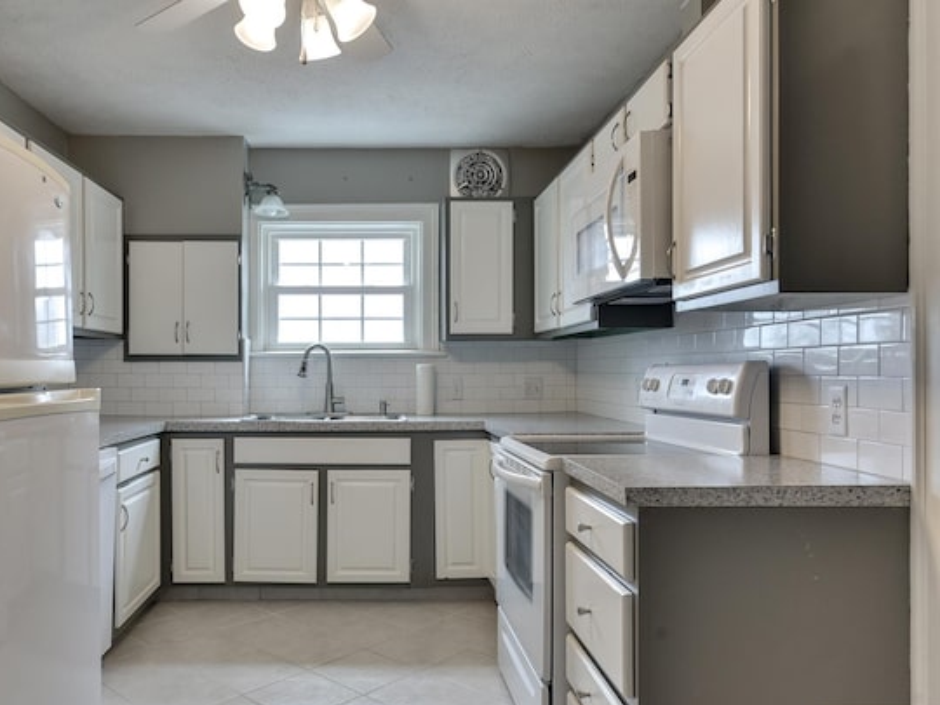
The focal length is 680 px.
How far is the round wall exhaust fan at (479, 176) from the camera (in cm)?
380.1
